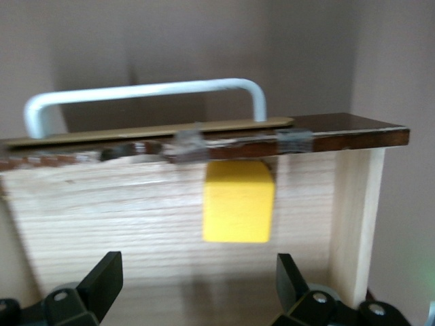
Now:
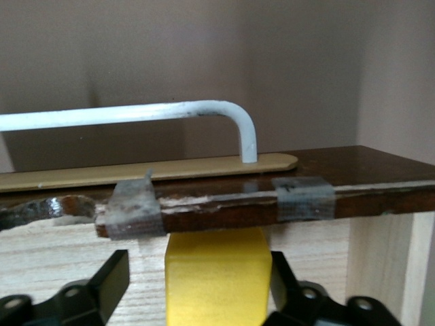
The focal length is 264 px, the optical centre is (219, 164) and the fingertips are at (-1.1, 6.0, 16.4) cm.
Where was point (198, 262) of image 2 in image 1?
[226, 186]
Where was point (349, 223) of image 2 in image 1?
[334, 171]
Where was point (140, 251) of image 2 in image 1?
[179, 191]
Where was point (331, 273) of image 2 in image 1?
[320, 210]
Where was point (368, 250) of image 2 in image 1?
[345, 188]
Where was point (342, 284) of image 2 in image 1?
[328, 218]
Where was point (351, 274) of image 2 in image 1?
[335, 209]
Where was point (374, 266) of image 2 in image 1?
[348, 198]
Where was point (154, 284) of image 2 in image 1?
[189, 215]
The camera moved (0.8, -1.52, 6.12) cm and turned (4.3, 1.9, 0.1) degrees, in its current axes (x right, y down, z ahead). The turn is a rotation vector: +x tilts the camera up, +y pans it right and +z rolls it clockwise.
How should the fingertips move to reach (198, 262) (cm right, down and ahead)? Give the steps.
Same point in image 1: (226, 186)
Lens distortion: small
Without the rotation = (226, 186) rotated by (-4.3, -1.9, -0.1) degrees = (217, 206)
Parallax in y = 206 − 262 = -56 px
Pixels from centre = 206 − 164 = 42 px
Depth = (focal length × move down − pixels from centre × move ahead) / parallax = (264 × (-1.52) − 42 × 6.12) / (-56) = (-401.28 − 257.04) / (-56) = -658.32 / (-56) = 11.8 cm
Right of the camera = (x − centre x) × depth / focal length = (198 − 219) × 11.8 / 264 = -0.9 cm
Down from the camera = (y − centre y) × depth / focal length = (262 − 164) × 11.8 / 264 = 4.4 cm
From the fingertips = (right, down, depth) − fingertips = (-0.9, 4.4, 11.8) − (-1.1, 6.0, 16.4) = (0.2, -1.6, -4.6) cm
Would the fingertips close on that exact spot? no
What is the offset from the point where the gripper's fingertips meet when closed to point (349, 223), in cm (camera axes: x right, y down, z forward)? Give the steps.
Same point in image 1: (334, 171)
Lens distortion: small
Without the rotation = (334, 171) rotated by (-4.3, -1.9, -0.1) degrees = (324, 190)
Parallax in y = 190 − 223 = -33 px
Pixels from centre = 190 − 164 = 26 px
Depth = (focal length × move down − pixels from centre × move ahead) / parallax = (264 × (-1.52) − 26 × 6.12) / (-33) = (-401.28 − 159.12) / (-33) = -560.4 / (-33) = 17.0 cm
Right of the camera = (x − centre x) × depth / focal length = (349 − 219) × 17.0 / 264 = 8.4 cm
Down from the camera = (y − centre y) × depth / focal length = (223 − 164) × 17.0 / 264 = 3.8 cm
From the fingertips = (right, down, depth) − fingertips = (8.4, 3.8, 17.0) − (-1.1, 6.0, 16.4) = (9.5, -2.2, 0.6) cm
Would the fingertips close on that exact spot? no
